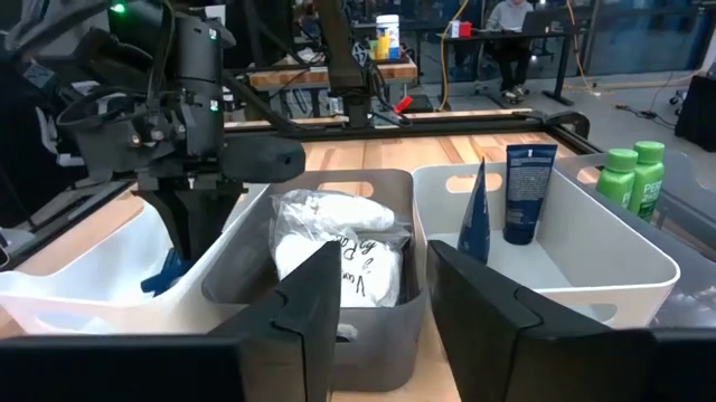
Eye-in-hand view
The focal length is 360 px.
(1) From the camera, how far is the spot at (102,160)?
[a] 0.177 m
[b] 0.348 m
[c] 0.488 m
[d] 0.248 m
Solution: d
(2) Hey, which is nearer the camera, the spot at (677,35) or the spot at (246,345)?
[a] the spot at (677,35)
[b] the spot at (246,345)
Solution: b
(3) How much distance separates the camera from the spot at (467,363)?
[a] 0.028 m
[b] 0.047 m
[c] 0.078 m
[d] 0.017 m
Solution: c
